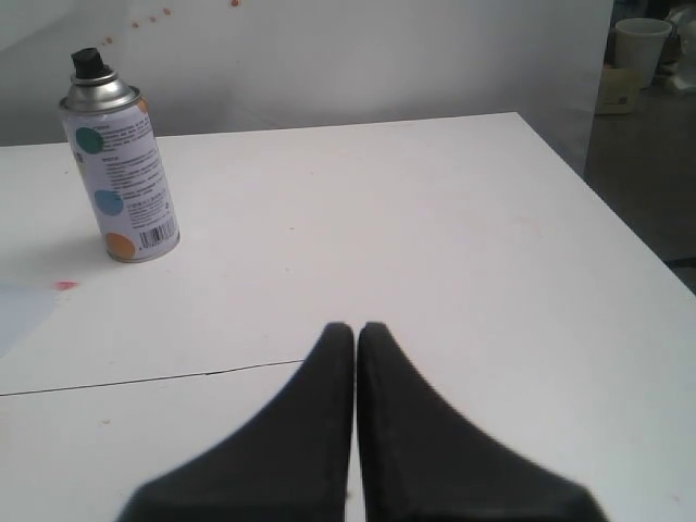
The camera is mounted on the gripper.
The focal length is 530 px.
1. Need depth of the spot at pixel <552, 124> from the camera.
75.2 cm
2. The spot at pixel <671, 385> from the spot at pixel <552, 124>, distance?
49.4 cm
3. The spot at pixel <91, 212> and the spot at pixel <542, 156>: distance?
48.1 cm
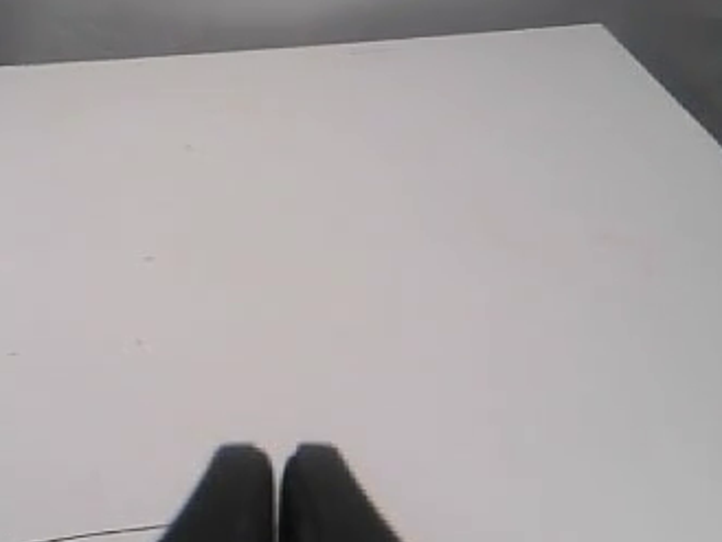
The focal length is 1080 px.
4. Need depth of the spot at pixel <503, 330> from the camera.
45.2 cm
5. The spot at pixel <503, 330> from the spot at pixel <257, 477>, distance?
34.9 cm
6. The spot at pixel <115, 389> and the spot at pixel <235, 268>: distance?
9.4 cm
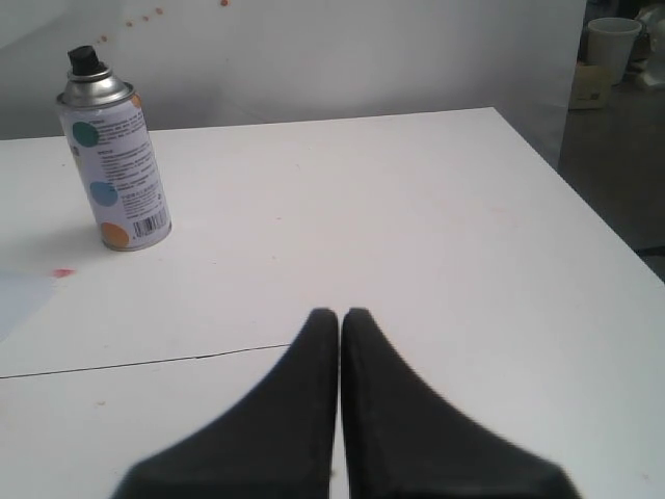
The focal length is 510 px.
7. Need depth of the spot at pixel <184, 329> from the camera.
37.4 cm
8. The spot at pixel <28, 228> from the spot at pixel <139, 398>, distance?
26.1 cm
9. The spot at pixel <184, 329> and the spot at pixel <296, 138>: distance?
33.9 cm
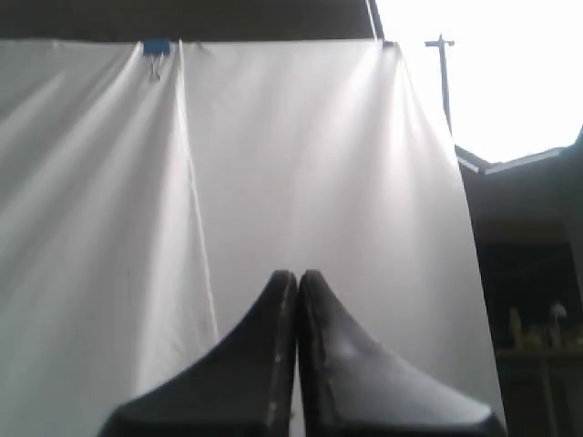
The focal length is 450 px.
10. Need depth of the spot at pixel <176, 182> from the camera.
84.0 cm
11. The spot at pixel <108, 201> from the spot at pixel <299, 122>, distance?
39.1 cm
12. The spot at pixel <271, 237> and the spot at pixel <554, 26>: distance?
83.7 cm
